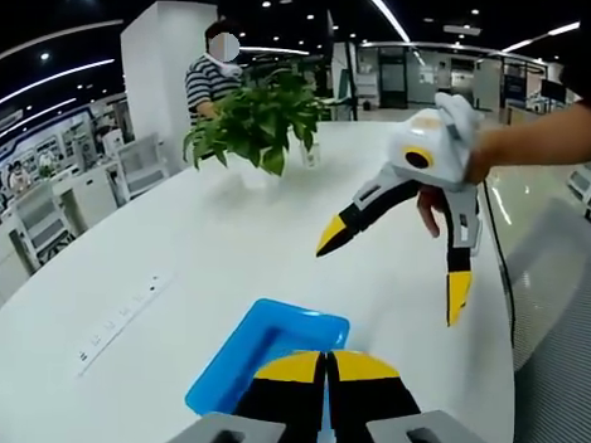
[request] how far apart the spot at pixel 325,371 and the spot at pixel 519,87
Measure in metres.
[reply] 6.992
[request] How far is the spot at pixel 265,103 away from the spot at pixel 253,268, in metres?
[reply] 0.419
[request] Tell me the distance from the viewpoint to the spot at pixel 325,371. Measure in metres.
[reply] 0.099
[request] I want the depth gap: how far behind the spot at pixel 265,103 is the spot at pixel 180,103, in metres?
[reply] 2.065
